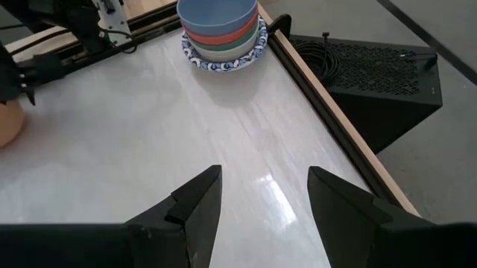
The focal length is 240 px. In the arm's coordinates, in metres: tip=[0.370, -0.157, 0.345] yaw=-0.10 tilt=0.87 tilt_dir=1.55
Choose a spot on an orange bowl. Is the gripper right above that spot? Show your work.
Orange bowl: at (219, 40)
Where the gripper would land: (267, 243)
Gap right in the image ≈ -0.069 m
Gap up in the image ≈ 0.331 m
Image right, in the arm's axes = (cos(yaw), sin(yaw)) = (cos(-0.10), sin(-0.10)) = (0.995, -0.100)
Image up, in the arm's axes = (-sin(yaw), cos(yaw)) = (0.100, 0.995)
Move = gap right × image right + gap up × image up = -0.069 × (0.995, -0.100) + 0.331 × (0.100, 0.995) = (-0.036, 0.336) m
Goal = tip + move = (0.370, -0.157) + (-0.036, 0.336) = (0.334, 0.179) m
Length of the move = √((-0.036)² + 0.336²) = 0.338 m
Lined up (within 0.02 m)? 0.338 ≥ 0.02, so no
